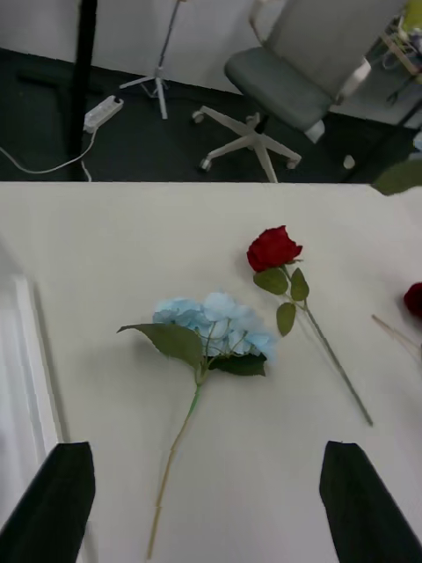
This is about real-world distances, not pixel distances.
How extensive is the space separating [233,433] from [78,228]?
1.141 feet

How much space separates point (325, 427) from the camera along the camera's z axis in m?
0.484

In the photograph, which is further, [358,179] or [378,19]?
[358,179]

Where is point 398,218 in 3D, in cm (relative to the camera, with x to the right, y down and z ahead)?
(47.8, -15.9, 86.3)

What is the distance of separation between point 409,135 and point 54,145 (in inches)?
124.83

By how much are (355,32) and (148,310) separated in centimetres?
169.2

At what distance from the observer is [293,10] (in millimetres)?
1542

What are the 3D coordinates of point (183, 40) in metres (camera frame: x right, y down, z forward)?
(-0.138, -1.296, 1.827)

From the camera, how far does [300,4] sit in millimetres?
1518

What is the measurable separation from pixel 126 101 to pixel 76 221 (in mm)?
1601

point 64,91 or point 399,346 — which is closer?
point 399,346

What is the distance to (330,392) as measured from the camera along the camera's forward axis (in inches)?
20.32

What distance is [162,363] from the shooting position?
17.27 inches

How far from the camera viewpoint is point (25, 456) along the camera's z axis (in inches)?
13.04

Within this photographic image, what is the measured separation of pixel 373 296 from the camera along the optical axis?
669mm

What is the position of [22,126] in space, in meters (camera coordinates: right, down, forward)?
(-0.804, -0.670, 1.469)

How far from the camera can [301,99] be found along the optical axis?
61.89 inches

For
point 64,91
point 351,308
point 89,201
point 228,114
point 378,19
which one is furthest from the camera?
point 228,114

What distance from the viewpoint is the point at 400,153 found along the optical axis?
292.2cm

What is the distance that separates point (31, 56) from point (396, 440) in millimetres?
2133

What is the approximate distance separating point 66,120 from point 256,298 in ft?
4.871

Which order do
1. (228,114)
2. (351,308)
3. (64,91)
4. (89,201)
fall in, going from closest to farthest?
1. (89,201)
2. (351,308)
3. (64,91)
4. (228,114)

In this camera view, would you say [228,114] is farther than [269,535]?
Yes
